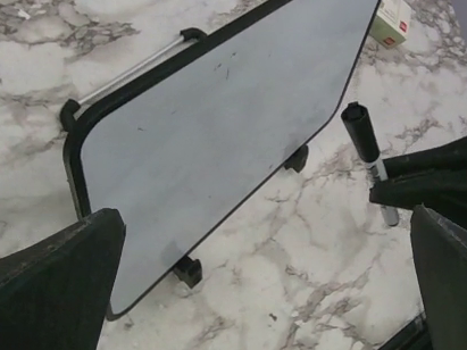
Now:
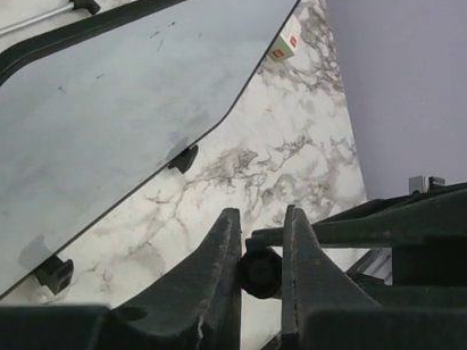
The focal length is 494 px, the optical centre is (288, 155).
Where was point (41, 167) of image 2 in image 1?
[145, 190]
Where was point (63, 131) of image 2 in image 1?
[155, 159]
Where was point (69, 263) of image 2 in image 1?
[197, 261]
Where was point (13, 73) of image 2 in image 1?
[93, 127]
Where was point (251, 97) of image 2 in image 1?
[364, 88]
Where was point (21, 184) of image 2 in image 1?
[131, 205]
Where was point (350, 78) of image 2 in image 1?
out of view
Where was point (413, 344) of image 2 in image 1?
on the gripper
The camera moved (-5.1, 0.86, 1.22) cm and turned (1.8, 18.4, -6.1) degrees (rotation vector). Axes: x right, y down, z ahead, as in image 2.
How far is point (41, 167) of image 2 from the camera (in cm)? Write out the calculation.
Match in image 1: (145, 190)
Lens distortion: small
Without the rotation = (145, 190) rotated by (-1.8, -18.4, 6.1) degrees = (-57, 185)
Disparity in x = -57 - 41 = -98 px
Pixels from centre = -57 - 288 = -345 px
Depth = (focal length * move right - pixels from centre * move ahead) / disparity = (494 * (-5.1) - (-345) * 1.22) / (-98) = (-2519.4 - (-420.9)) / (-98) = -2098.5 / (-98) = 21.4 cm
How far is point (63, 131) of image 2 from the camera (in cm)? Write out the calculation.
Match in image 1: (155, 159)
Lens distortion: small
Without the rotation = (155, 159) rotated by (-1.8, -18.4, 6.1) degrees = (-39, 151)
Disparity in x = -39 - 63 = -102 px
Pixels from centre = -39 - 288 = -327 px
Depth = (focal length * move right - pixels from centre * move ahead) / disparity = (494 * (-5.1) - (-327) * 1.22) / (-102) = (-2519.4 - (-398.94)) / (-102) = -2120.46 / (-102) = 20.8 cm
